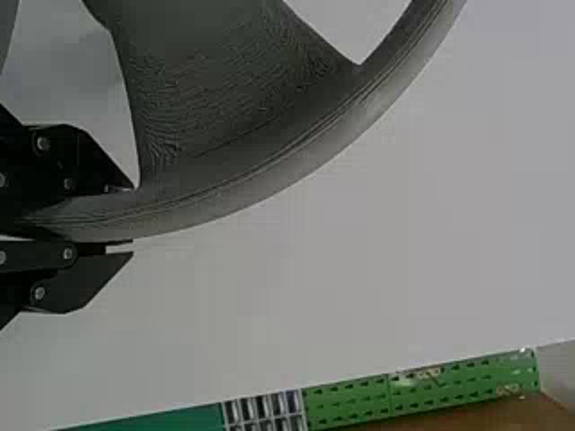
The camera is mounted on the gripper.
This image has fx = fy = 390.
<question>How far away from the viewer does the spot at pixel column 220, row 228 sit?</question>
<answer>About 0.302 m</answer>
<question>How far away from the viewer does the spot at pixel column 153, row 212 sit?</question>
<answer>About 0.113 m</answer>
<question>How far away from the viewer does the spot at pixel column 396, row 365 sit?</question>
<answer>About 0.314 m</answer>
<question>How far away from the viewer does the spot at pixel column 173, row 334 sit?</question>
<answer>About 0.306 m</answer>
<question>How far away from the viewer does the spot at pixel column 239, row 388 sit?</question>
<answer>About 0.310 m</answer>
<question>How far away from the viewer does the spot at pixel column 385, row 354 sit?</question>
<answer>About 0.313 m</answer>
